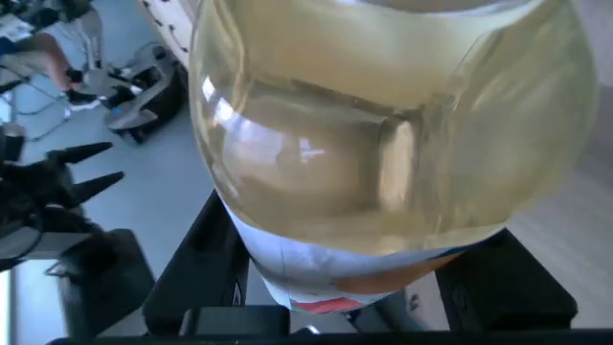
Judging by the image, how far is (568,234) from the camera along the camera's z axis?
17.34 inches

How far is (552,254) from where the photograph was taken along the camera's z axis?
433mm

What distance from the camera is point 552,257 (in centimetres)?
42.9
